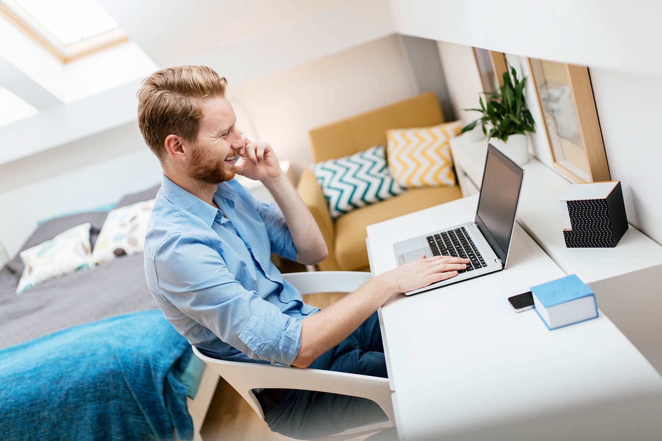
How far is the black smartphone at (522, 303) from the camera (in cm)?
101.1
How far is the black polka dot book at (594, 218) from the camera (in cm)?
110.0
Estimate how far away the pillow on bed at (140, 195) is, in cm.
323.8
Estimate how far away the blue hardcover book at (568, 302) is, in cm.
90.0
